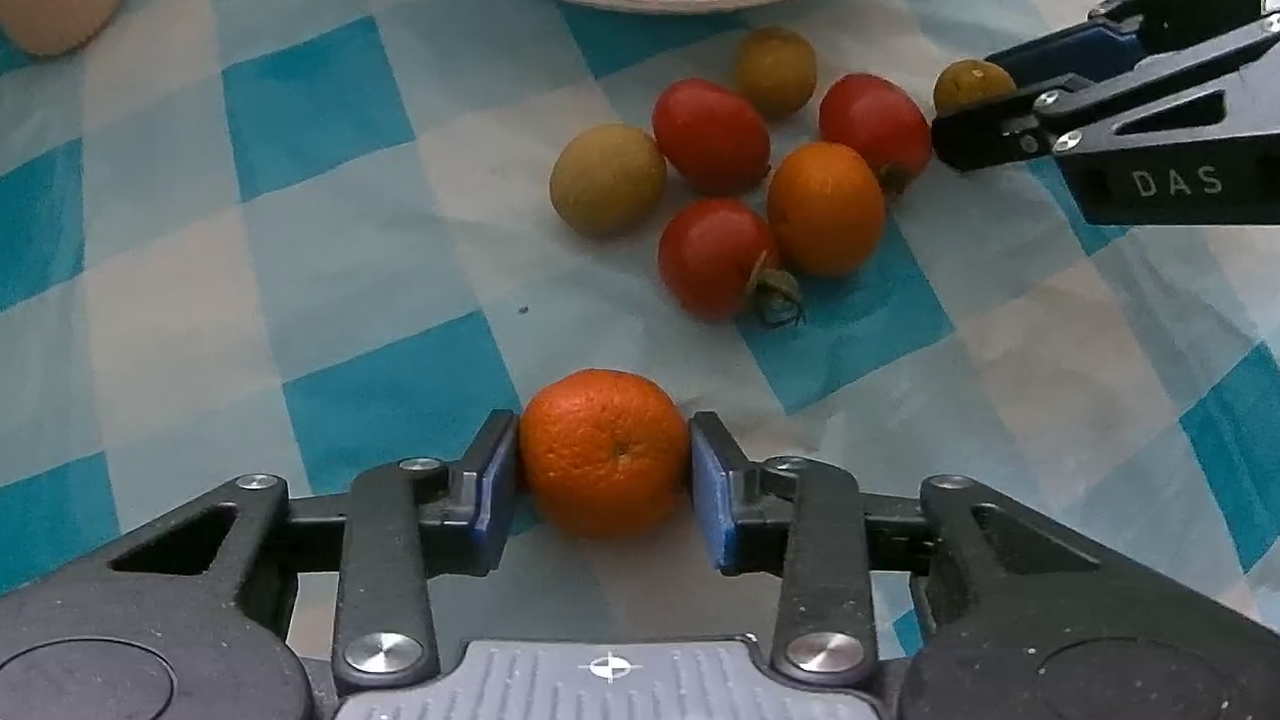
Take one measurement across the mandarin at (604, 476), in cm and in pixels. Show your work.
Real span ≈ 3.4 cm
Edge pixels: (604, 369), (604, 540)
Apparent span = 540 − 369 = 171 px
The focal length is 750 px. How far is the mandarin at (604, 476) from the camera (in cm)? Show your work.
Depth = focal length × real span / apparent span = 750 × 3.4 / 171 = 14.9 cm
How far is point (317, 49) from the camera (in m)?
0.223
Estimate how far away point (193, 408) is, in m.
0.170
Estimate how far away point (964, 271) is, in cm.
19.0
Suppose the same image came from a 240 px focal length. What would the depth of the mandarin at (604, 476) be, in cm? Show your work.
Depth = focal length × real span / apparent span = 240 × 3.4 / 171 = 4.8 cm
